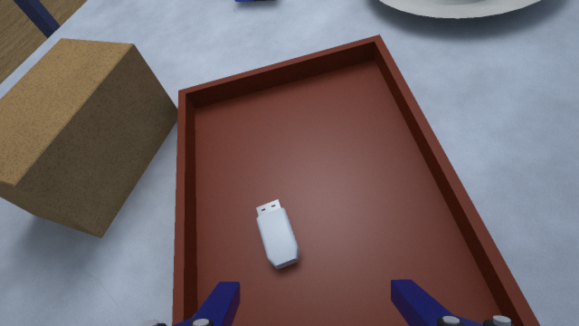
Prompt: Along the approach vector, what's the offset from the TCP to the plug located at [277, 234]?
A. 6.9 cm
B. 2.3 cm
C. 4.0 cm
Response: A.

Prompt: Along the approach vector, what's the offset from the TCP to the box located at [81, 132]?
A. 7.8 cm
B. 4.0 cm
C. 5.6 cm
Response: A.

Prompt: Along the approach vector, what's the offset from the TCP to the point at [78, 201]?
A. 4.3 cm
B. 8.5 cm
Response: B.

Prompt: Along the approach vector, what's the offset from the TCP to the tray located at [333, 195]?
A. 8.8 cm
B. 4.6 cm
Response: A.

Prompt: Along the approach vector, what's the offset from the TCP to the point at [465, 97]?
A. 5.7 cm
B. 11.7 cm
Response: B.

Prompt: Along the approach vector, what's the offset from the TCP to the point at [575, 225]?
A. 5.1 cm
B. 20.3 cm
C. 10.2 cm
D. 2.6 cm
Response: A.

